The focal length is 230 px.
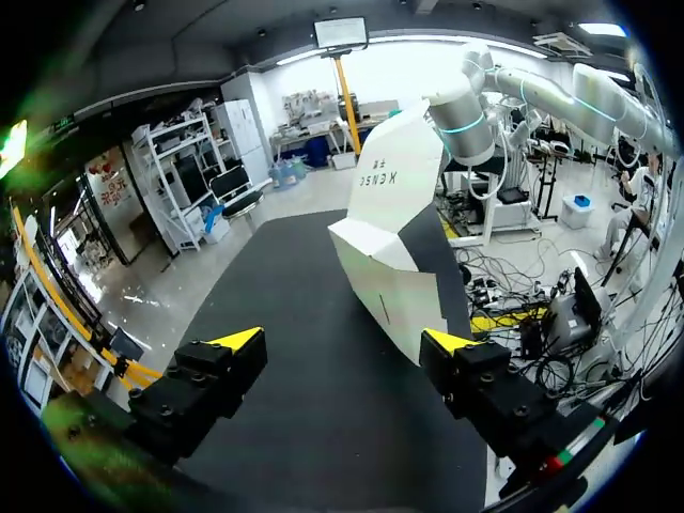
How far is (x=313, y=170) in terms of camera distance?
433.1cm

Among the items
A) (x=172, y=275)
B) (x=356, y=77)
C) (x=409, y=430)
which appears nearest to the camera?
(x=409, y=430)

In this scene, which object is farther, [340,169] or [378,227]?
[340,169]

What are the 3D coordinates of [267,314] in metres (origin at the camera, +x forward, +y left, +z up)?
(0.486, 0.175, -0.148)

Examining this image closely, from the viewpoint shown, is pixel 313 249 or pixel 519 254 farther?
pixel 519 254

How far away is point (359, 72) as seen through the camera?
3424mm

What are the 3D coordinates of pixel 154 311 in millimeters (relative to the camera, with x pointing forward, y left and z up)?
(1832, 2159, -696)

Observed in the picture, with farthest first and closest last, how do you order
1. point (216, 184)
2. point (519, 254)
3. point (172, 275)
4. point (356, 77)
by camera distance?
1. point (356, 77)
2. point (172, 275)
3. point (216, 184)
4. point (519, 254)

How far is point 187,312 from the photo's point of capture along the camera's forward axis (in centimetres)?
172.2

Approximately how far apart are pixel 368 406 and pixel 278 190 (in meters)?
3.946

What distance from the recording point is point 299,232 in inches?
30.05

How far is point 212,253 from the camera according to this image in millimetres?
2504

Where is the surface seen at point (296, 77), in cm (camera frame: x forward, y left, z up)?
(372.3, 101.1, 371.5)

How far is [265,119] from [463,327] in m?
5.061

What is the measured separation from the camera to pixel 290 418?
0.286 m

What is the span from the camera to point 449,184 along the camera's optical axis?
2174 millimetres

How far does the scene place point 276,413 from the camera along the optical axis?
296 millimetres

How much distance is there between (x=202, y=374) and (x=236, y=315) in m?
0.503

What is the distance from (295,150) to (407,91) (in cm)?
261.9

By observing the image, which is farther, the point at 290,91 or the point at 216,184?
the point at 290,91

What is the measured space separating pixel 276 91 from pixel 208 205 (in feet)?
10.124

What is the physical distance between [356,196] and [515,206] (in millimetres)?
1745

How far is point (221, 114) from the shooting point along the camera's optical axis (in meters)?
3.045
